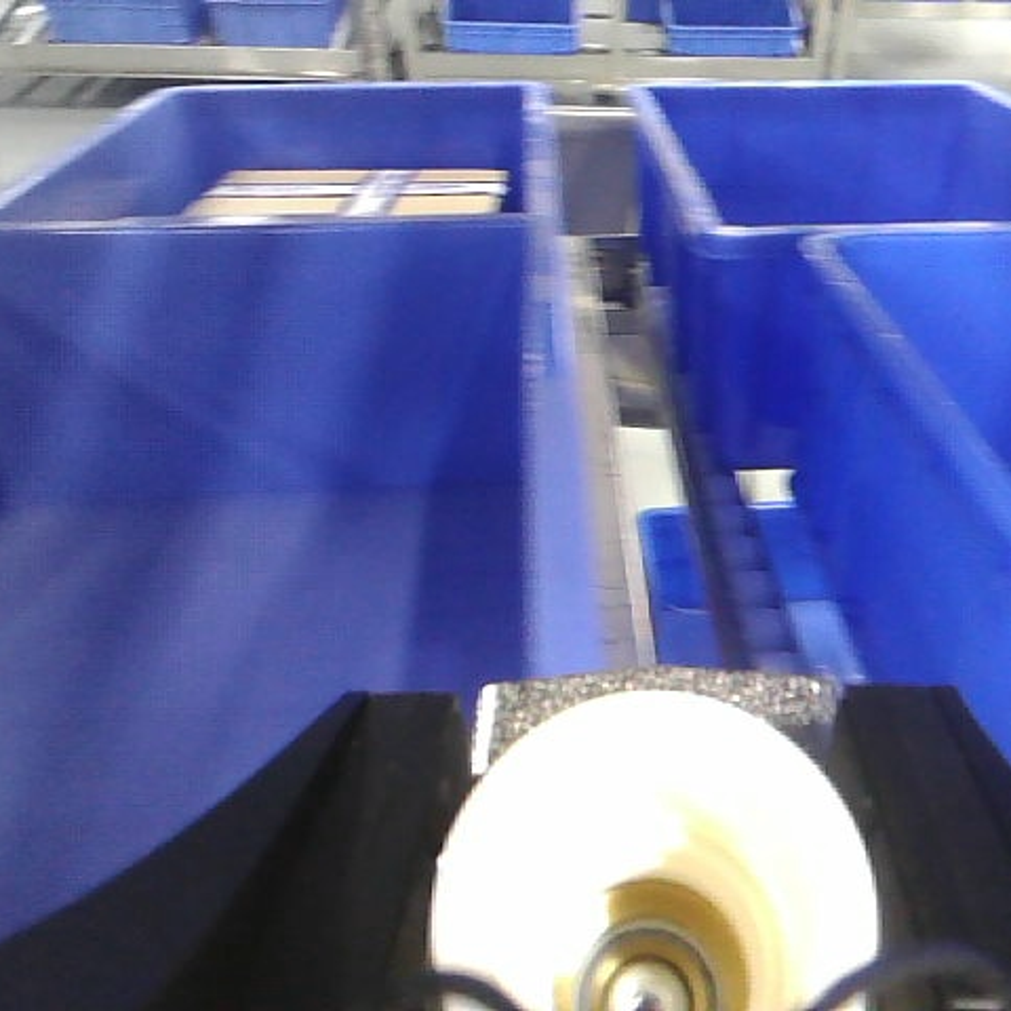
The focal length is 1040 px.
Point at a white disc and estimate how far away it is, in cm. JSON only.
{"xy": [677, 790], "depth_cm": 11.2}
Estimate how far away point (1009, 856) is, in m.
0.09
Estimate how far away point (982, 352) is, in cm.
65.2
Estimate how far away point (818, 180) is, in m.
0.99
